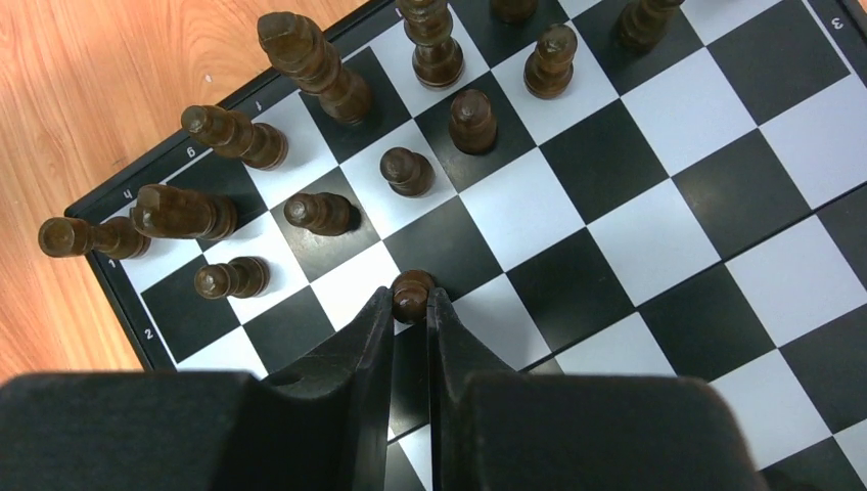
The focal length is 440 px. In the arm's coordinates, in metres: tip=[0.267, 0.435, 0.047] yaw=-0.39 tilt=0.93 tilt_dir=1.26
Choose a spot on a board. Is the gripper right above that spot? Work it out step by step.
Board: pixel (639, 244)
Going straight down, the gripper lands at: (411, 300)
Error right in the picture ≈ 0.076 m
Error up in the picture ≈ 0.019 m
Picture right, in the arm's axes = (cos(yaw), sin(yaw)) = (cos(-0.39), sin(-0.39)) = (0.925, -0.380)
Picture up, in the arm's axes = (-sin(yaw), cos(yaw)) = (0.380, 0.925)
Move = error right × picture right + error up × picture up = 0.076 × (0.925, -0.380) + 0.019 × (0.380, 0.925) = (0.078, -0.011) m
Target = tip + move = (0.267, 0.435) + (0.078, -0.011) = (0.345, 0.424) m
Distance to move = √(0.078² + (-0.011)²) = 0.079 m
Lined up (within 0.02 m)? 0.079 ≥ 0.02, so no
